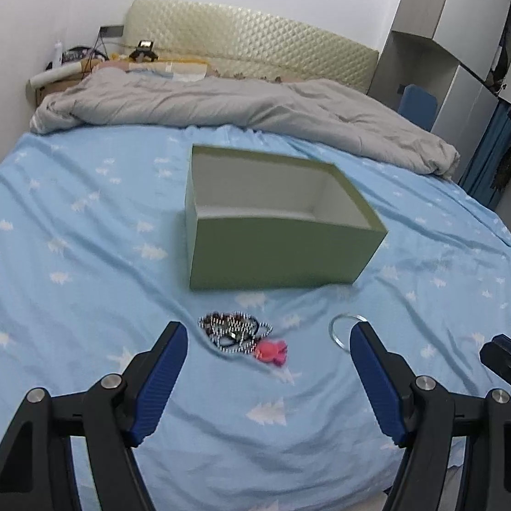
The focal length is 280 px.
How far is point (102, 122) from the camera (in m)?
0.602
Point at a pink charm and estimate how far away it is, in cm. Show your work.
Location: (267, 350)
Opposite edges: (253, 351), (286, 353)
Apparent size = √((286 - 253)² + (353 - 351)²) = 33 px
Physical size ≈ 3.4 cm
Distance = focal length × physical size / apparent size = 280 × 3.4 / 33 = 28.8 cm
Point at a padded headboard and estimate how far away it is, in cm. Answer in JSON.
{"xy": [244, 41], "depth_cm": 139.3}
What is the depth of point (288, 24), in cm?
136.3
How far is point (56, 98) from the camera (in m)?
0.528
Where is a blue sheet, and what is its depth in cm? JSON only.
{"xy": [61, 274], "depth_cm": 27.9}
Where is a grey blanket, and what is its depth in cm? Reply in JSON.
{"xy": [142, 93], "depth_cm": 70.4}
